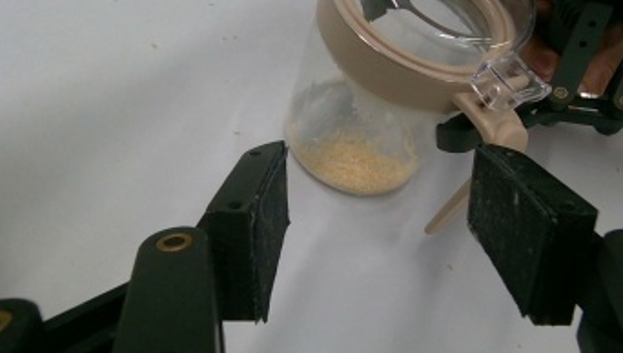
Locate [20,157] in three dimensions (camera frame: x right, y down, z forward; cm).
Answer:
(-12.6, -0.9, 18.0)

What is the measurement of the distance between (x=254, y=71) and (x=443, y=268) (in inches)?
6.02

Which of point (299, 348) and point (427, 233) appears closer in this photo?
point (299, 348)

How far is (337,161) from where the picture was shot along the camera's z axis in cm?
20.1

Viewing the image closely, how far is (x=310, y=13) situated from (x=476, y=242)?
184mm

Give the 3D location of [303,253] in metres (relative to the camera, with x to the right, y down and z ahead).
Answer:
(-0.003, 0.037, 0.189)

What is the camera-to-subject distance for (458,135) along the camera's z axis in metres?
0.164

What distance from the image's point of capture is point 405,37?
0.457 ft

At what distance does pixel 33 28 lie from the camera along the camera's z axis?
213 mm

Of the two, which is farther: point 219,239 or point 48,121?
point 48,121

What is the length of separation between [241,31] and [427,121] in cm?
14.0

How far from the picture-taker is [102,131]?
19.4cm

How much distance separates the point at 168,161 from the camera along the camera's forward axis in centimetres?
19.5

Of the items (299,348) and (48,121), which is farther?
(48,121)

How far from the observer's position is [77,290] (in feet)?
0.529

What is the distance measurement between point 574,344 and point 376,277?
11.3 centimetres

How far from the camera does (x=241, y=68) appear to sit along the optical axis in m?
0.232
